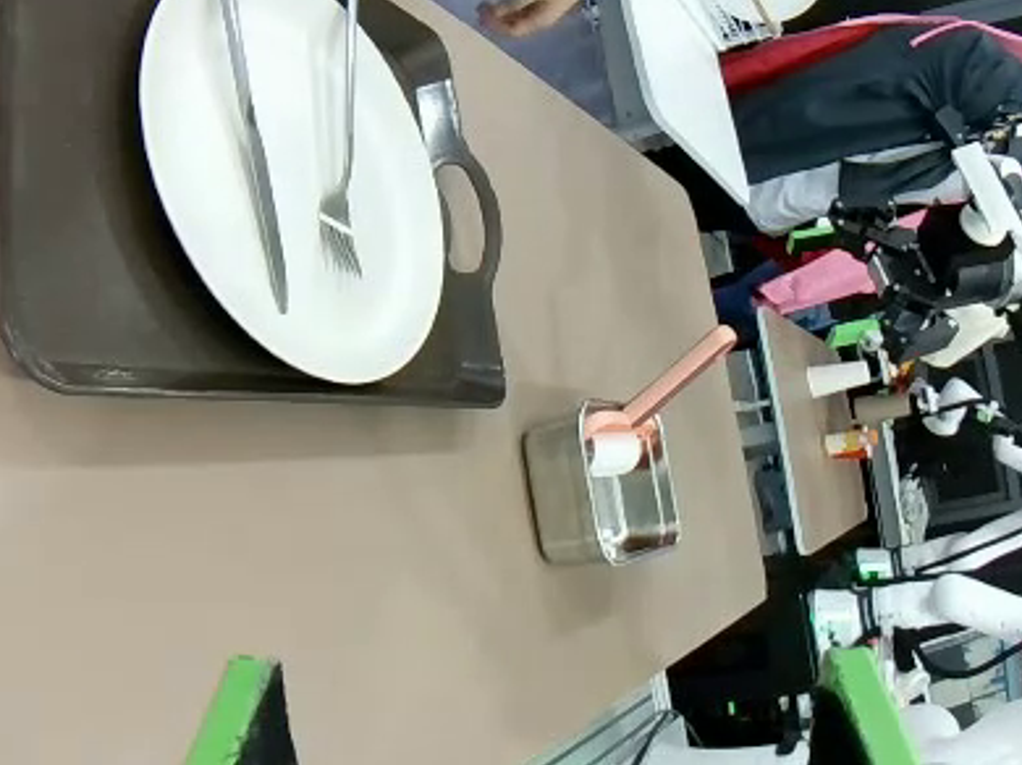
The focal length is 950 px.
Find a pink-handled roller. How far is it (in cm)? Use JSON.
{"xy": [609, 423], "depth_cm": 73.4}
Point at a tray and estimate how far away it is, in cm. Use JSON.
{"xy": [103, 305], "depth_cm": 38.5}
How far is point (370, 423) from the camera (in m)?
0.554
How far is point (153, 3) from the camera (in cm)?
43.5
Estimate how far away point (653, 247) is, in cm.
112.0
